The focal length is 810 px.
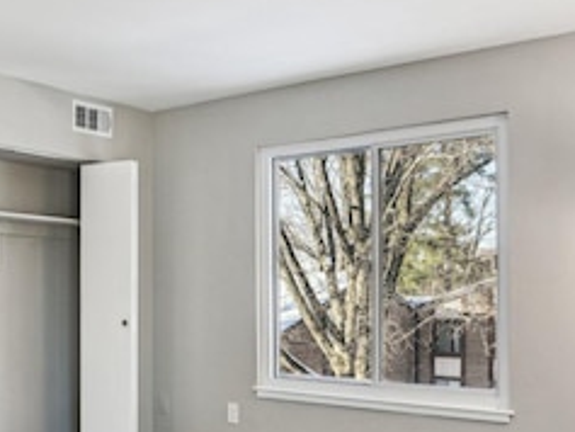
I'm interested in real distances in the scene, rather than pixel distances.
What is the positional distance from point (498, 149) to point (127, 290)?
2.24 metres

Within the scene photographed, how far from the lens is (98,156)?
513cm

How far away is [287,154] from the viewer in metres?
5.11

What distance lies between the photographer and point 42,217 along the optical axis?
5067mm

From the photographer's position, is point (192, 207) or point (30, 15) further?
point (192, 207)

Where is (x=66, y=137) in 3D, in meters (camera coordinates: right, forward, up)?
(-1.37, 4.94, 0.48)

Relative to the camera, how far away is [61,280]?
17.7 feet

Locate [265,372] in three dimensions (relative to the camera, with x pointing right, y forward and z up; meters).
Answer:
(-0.14, 5.01, -0.98)

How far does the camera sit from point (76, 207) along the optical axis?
217 inches

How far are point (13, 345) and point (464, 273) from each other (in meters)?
2.80

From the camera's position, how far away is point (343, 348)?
483 cm

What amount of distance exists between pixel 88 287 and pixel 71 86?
125cm

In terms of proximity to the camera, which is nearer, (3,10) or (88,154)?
(3,10)

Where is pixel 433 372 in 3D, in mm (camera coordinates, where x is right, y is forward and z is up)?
(773, 4503, -859)

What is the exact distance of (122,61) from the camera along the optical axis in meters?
4.41

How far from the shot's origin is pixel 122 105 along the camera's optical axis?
17.6ft

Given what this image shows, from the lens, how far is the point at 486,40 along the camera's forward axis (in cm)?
425

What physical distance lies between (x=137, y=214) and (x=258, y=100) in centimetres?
103

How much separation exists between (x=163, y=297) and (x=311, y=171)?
1.33 m

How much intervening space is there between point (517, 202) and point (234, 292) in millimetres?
1802

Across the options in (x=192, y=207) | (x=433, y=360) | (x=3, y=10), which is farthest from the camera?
(x=192, y=207)

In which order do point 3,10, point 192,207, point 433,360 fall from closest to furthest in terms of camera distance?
point 3,10 → point 433,360 → point 192,207
